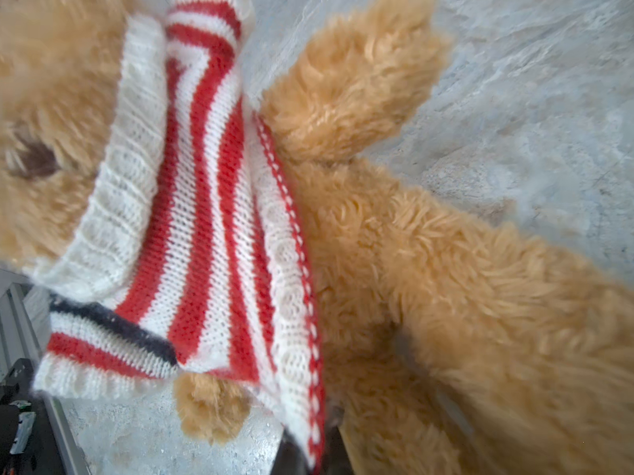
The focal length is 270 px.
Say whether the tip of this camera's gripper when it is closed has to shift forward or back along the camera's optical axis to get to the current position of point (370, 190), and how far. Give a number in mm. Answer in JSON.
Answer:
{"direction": "forward", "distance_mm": 31}

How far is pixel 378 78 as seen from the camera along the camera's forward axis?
0.323ft

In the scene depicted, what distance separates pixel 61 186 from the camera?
72mm

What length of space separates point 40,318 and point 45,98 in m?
0.46

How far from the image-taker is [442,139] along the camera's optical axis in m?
0.22

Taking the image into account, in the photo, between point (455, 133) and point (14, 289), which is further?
point (14, 289)

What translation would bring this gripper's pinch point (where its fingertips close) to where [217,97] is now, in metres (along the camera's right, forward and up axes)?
(-0.029, 0.003, 0.101)

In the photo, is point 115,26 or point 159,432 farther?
point 159,432

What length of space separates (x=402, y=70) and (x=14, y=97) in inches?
4.55

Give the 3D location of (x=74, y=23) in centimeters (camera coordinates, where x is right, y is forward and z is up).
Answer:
(-7.2, 8.0, 5.9)

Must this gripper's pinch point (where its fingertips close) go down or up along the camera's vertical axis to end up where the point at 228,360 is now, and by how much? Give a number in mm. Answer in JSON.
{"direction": "up", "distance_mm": 18}

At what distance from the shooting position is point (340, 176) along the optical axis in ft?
0.39

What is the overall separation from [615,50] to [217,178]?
27.1 centimetres

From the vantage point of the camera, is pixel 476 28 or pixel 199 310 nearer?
pixel 199 310

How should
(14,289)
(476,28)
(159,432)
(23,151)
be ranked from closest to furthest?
(23,151) < (159,432) < (476,28) < (14,289)

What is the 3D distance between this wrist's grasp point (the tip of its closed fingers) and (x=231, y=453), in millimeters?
130

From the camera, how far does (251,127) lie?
104 millimetres

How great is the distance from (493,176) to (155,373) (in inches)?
8.70

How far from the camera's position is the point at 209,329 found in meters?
0.09

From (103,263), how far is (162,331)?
2.7 centimetres

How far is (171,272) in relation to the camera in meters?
0.08

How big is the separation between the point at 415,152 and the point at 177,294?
0.20m

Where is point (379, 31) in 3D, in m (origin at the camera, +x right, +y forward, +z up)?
(0.021, 0.096, 0.065)

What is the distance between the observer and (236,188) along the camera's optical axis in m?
0.09

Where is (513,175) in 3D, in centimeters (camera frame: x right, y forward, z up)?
(12.8, 18.5, 3.7)

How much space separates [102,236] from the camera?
0.07 metres

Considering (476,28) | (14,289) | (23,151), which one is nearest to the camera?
(23,151)
